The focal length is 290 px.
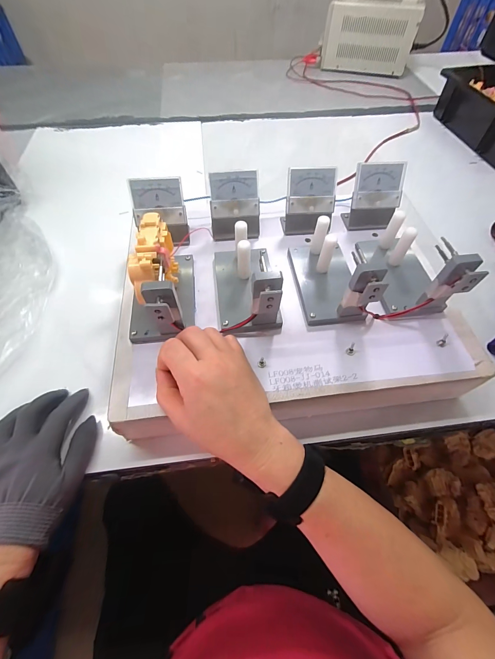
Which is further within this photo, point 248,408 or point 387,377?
point 387,377

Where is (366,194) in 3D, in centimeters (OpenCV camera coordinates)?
(16.0, -18.2, 38.9)

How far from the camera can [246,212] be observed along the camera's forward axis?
380 mm

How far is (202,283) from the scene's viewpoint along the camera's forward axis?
14.28 inches

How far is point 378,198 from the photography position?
39.5 cm

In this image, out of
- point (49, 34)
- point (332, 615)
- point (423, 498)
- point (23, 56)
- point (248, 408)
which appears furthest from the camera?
point (23, 56)

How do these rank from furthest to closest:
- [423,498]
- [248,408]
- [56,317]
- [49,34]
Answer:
[49,34], [423,498], [56,317], [248,408]

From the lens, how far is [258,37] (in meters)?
1.84

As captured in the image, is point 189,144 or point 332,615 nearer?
point 332,615

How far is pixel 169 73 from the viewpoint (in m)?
0.90

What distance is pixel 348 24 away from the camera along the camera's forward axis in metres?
0.82

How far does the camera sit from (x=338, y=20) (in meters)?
0.82

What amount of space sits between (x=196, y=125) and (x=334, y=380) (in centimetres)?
73.0

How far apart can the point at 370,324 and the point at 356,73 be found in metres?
1.01

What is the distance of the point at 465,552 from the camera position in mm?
768

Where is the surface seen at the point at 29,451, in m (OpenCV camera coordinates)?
(-0.215, 0.120, 0.289)

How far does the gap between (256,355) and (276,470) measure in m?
0.12

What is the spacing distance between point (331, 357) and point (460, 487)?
0.88 meters

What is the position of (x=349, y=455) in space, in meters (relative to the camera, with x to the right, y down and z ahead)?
(0.231, 0.284, 0.655)

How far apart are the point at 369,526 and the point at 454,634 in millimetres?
87

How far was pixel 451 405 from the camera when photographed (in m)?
0.36

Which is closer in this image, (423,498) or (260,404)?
(260,404)

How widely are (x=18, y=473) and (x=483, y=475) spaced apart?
3.878ft
